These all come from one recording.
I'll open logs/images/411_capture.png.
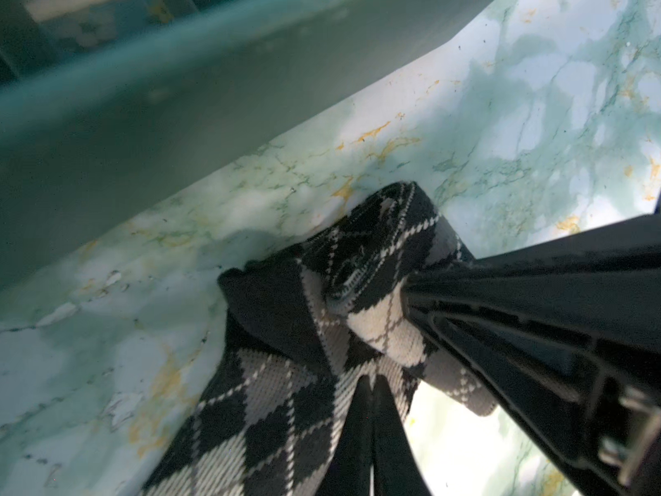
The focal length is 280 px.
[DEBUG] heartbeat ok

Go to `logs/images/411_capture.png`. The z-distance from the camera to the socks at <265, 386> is 0.107 metres.
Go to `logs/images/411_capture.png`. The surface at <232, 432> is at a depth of 0.107 metres.
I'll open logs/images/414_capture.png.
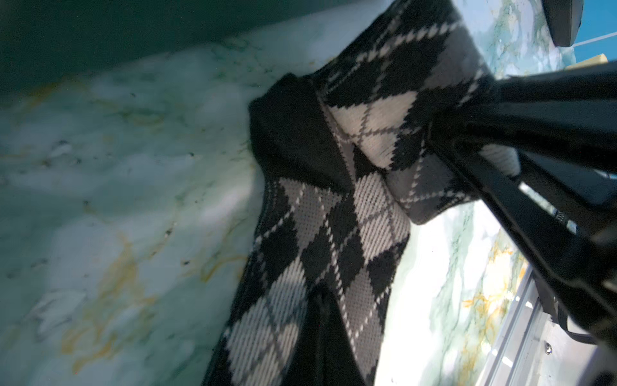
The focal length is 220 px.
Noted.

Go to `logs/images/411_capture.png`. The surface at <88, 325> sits 0.107 metres from the camera.
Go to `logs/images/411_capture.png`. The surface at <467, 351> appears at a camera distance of 0.091 metres.
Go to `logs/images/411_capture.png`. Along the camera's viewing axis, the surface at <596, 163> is 0.156 metres out.
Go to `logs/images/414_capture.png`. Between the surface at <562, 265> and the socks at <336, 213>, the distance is 0.074 metres.
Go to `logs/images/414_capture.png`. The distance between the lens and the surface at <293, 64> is 0.100 metres.
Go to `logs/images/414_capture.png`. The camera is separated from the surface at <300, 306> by 0.085 metres.
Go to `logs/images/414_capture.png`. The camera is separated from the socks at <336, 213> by 0.094 metres.
